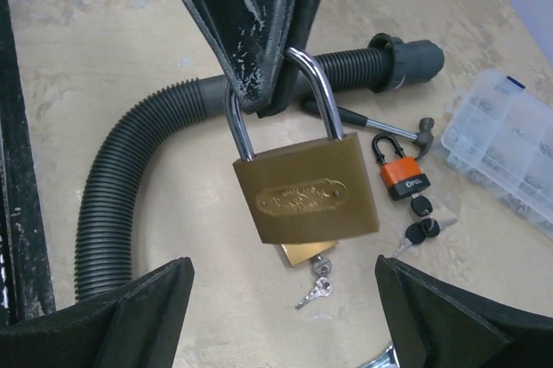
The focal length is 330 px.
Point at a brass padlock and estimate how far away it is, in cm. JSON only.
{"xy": [304, 182], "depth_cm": 15.7}
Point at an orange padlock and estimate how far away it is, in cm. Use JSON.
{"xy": [406, 180], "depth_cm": 37.6}
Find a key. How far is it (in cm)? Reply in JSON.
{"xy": [322, 289], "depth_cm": 34.7}
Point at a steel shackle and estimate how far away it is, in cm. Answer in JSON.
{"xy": [296, 55], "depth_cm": 14.4}
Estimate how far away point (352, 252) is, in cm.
36.4
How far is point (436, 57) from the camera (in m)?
0.41
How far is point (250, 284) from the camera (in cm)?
33.9
